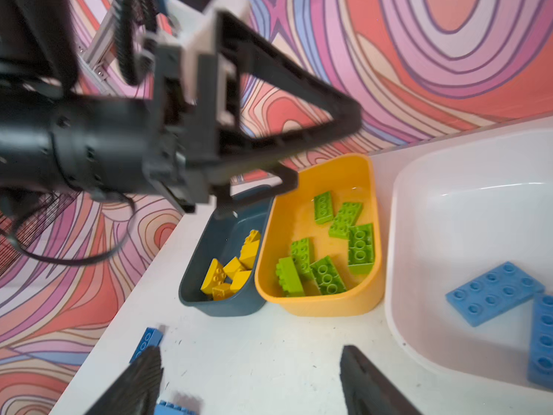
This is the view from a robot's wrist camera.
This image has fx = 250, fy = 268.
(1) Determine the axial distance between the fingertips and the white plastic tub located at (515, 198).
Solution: 7.7 in ahead.
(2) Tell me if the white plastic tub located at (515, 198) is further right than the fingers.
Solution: yes
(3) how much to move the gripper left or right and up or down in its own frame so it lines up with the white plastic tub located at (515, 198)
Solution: Shift 12.1 in right and 0.8 in down.
